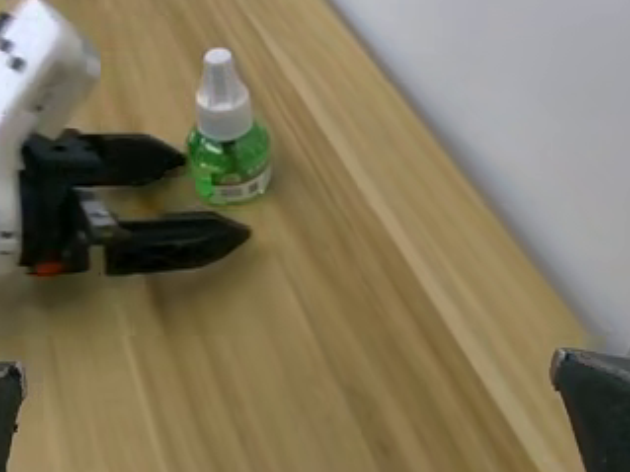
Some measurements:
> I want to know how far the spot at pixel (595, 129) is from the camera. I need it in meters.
approx. 0.339 m
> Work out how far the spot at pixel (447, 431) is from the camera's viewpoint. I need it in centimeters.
approx. 30.6 cm
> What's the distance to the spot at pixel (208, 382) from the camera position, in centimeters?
approx. 32.1 cm
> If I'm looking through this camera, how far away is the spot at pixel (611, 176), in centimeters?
approx. 33.7 cm
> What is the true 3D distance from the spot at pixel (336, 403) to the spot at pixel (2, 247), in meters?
approx. 0.157 m
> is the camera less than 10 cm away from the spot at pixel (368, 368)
no
